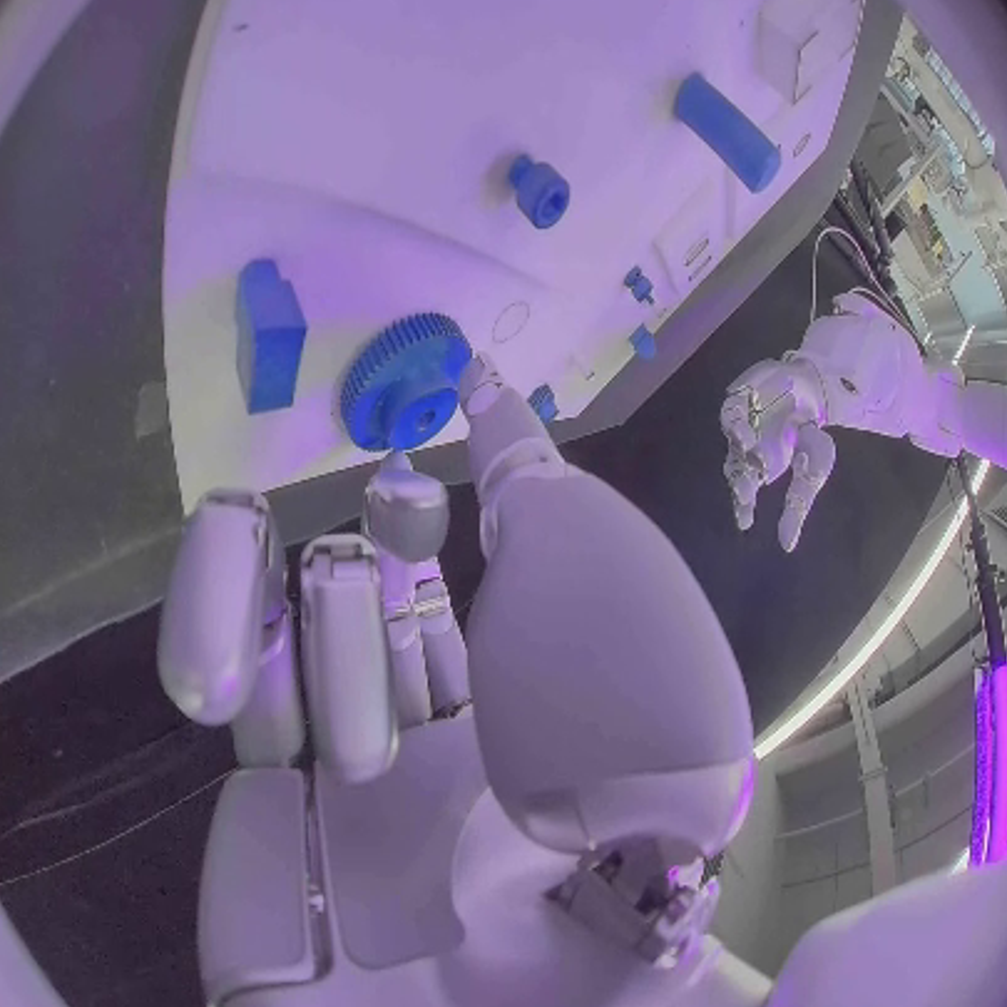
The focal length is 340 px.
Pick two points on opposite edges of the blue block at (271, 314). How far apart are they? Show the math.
Physical size ≈ 3.1 cm
Opposite edges: (271, 259), (271, 411)
Size in pixels = 411 − 259 = 152 px
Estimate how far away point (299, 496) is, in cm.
17.4
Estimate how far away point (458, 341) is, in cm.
12.7
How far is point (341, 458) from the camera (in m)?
0.162
